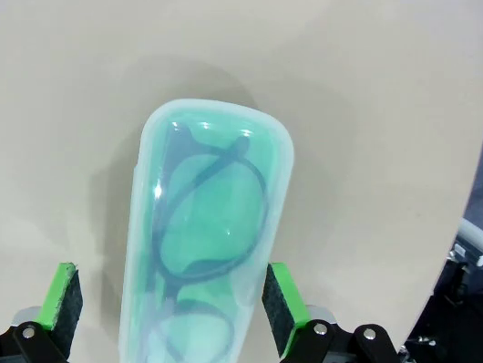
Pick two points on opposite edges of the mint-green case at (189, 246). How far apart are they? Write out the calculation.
Real size ≈ 6.5 cm
Endpoints: (128, 235), (268, 261)
Apparent size = √((268 − 128)² + (261 − 235)²) = 142 px
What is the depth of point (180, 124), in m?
0.12
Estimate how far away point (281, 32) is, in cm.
13.4
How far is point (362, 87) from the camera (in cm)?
14.0
